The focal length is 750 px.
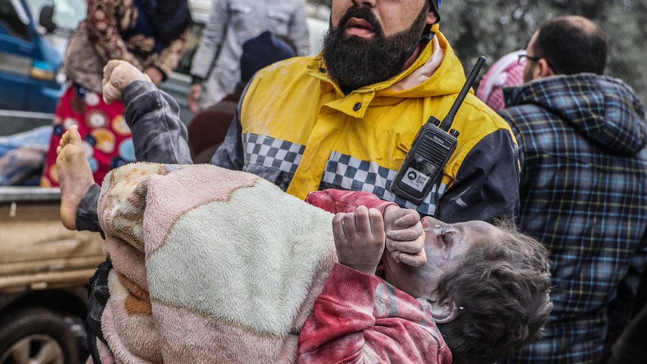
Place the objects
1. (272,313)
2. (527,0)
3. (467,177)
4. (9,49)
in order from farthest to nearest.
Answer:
1. (527,0)
2. (9,49)
3. (467,177)
4. (272,313)

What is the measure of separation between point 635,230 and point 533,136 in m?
0.60

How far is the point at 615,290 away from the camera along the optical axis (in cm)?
330

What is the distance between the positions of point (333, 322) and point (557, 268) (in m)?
1.80

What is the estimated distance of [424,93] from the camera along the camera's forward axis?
2238mm

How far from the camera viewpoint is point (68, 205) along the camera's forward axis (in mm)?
1993

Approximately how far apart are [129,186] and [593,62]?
99.5 inches

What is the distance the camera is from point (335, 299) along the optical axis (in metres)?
1.63

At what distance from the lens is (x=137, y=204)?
1.71 m

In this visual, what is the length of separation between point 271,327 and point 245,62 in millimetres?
2789

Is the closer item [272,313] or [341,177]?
[272,313]

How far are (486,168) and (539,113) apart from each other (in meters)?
1.18

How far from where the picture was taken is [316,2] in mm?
15062

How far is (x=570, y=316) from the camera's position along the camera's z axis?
10.4ft

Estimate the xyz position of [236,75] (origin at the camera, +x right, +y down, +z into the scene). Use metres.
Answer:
(-0.71, -0.87, 6.06)

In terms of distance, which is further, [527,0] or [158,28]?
[527,0]

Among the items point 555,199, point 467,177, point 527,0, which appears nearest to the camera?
point 467,177

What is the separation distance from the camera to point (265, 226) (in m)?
1.65

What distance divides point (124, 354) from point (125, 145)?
3202 millimetres

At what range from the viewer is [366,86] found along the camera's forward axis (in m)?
2.28

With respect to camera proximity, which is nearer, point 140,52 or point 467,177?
point 467,177

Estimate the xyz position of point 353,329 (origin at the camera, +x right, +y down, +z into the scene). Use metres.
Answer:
(0.06, 0.31, 1.60)

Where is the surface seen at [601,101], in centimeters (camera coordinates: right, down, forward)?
(113, -33, 317)
